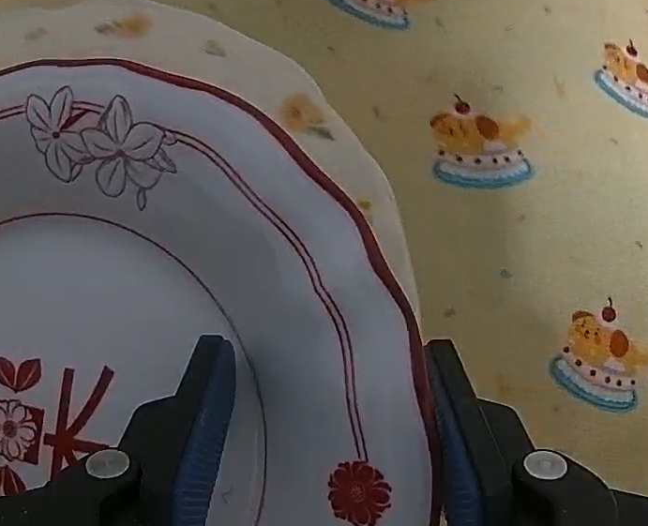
(1) How far off is the surface at (x=22, y=388) from the surface at (x=154, y=341)? Answer in cm. Just the number.
Solution: 3.7
(2) How do the surface at (x=22, y=388) and the surface at (x=506, y=463) compare, which is closer to the camera?
Solution: surface at (x=506, y=463)
(3) How far away from the viewer does the surface at (x=141, y=151) sit? Answer in cm. Just the number.
Solution: 12.4
(4) I'm checking: the surface at (x=340, y=285) further than 5 centimeters from the camera? Return a boolean.
Solution: True
(5) Order the surface at (x=378, y=303) and the surface at (x=42, y=298) by distance to the camera: which is closest?
Solution: surface at (x=378, y=303)
(6) I want to know how far the surface at (x=154, y=341) is from the camera. Answer in cm. Just the number.
Solution: 12.9
(7) Calculate the distance from the surface at (x=378, y=303) to the surface at (x=42, y=298). Answer in cm. Just the number.
Solution: 8.3
